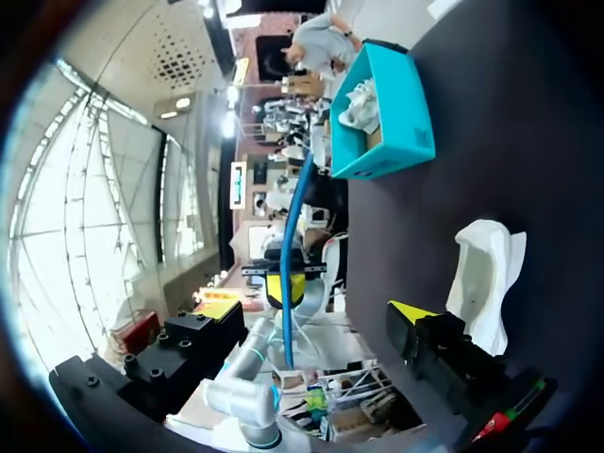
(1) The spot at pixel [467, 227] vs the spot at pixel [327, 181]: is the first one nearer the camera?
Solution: yep
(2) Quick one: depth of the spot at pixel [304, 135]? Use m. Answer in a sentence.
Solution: Its depth is about 4.72 m.
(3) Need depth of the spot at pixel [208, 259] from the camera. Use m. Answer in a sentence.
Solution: That's 6.46 m.
